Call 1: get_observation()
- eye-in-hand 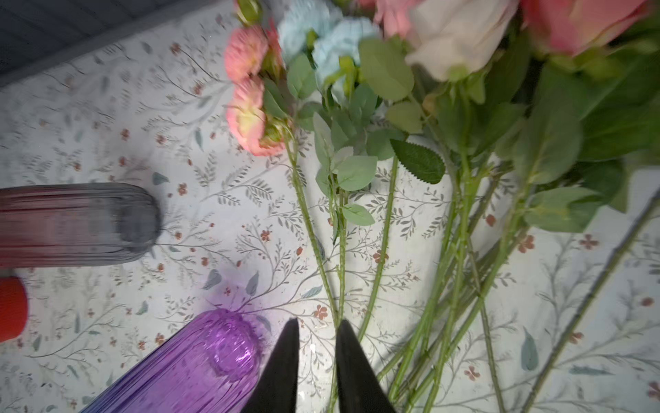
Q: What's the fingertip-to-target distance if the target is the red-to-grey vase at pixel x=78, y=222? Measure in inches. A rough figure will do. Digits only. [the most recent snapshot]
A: 12
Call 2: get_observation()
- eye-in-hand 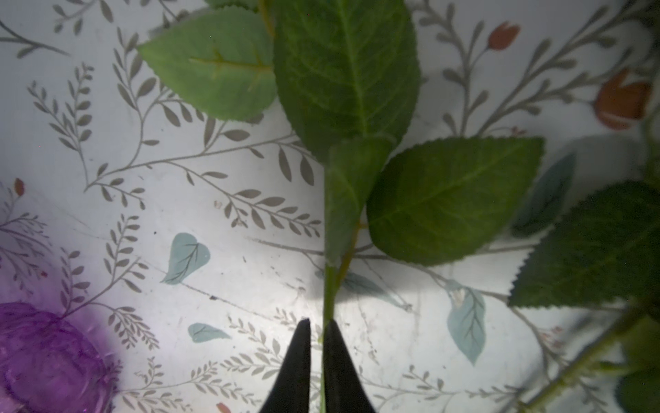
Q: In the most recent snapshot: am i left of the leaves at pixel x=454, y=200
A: yes
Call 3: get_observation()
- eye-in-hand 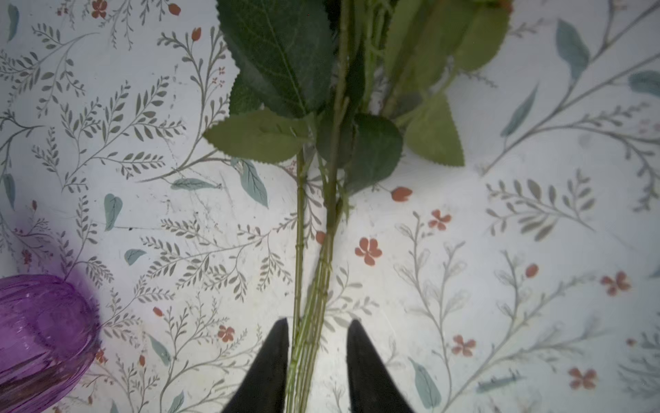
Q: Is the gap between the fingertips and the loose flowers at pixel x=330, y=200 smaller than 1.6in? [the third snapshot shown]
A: no
